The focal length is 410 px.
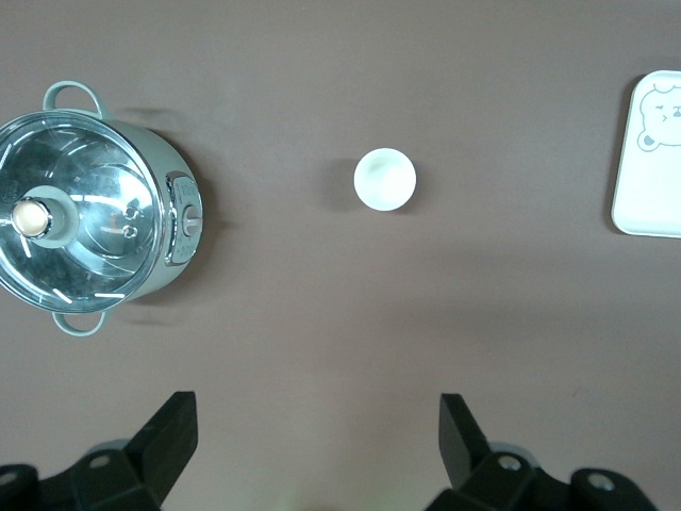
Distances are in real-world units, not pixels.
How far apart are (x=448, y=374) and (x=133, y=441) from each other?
580 millimetres

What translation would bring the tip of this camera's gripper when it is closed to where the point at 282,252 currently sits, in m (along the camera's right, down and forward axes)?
(-0.082, -0.073, 0.456)

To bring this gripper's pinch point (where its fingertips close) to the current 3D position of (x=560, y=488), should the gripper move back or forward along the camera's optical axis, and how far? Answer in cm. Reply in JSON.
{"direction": "back", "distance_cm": 6.2}

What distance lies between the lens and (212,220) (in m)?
0.62

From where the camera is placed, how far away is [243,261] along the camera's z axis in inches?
24.57

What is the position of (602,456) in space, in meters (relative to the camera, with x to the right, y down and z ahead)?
(0.409, 0.310, 0.646)

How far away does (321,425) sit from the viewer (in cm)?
65.9

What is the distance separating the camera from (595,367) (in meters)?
0.62

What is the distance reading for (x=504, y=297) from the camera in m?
0.61

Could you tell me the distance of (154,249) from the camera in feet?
1.62

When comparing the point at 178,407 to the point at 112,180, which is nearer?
the point at 178,407

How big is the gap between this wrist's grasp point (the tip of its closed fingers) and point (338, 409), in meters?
0.52

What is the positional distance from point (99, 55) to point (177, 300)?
0.37 metres

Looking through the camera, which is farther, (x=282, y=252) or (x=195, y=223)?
(x=282, y=252)

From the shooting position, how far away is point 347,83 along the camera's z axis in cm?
57.9

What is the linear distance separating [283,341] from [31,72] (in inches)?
21.19

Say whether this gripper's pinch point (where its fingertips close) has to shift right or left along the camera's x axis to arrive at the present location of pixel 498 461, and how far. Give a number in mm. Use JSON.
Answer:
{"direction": "right", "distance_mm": 50}

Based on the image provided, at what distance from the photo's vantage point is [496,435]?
64.9cm

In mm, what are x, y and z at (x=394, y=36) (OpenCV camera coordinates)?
(70, -309, 567)

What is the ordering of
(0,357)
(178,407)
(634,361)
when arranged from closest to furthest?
(178,407)
(634,361)
(0,357)

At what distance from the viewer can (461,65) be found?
569 millimetres

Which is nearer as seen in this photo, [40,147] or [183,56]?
[40,147]

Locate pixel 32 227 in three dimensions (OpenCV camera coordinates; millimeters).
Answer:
(-330, -35, 433)

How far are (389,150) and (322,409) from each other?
16.10 inches

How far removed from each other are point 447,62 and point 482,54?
0.160ft

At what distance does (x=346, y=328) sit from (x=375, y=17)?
1.462ft

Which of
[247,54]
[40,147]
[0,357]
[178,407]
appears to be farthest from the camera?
[0,357]
